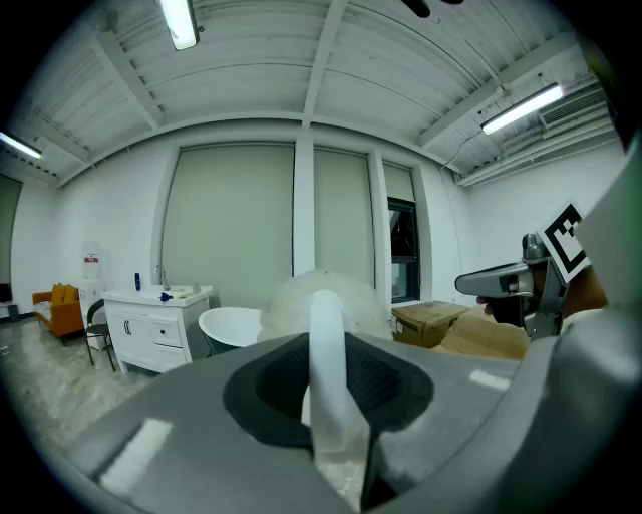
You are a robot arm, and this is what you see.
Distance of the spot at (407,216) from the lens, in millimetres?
It's about 2061 millimetres away.

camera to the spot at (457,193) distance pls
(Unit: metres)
The depth is 2.010 metres.

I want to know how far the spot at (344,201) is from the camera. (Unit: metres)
Around 1.686 metres.

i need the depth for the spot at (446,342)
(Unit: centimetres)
73.1 centimetres from the camera.

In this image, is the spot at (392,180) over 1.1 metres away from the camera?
yes

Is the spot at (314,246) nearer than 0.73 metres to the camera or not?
no

